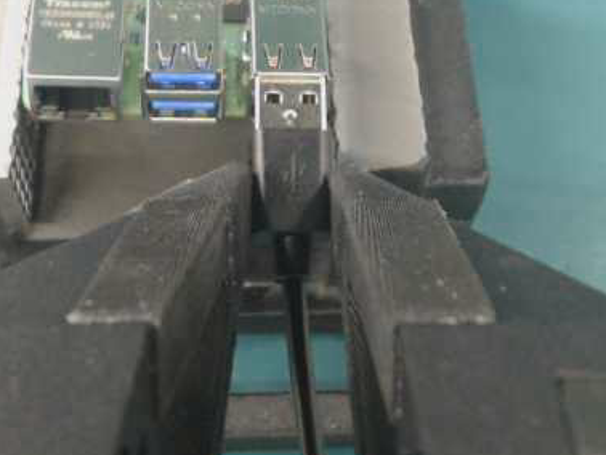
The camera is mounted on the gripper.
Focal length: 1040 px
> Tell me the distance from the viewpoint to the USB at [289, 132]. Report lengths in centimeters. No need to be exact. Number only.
17
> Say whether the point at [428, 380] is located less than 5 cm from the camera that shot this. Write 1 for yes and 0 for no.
0
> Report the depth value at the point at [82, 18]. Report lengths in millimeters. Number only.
168
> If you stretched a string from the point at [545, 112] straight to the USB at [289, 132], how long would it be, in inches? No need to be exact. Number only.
4
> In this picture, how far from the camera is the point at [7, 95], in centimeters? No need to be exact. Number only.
17
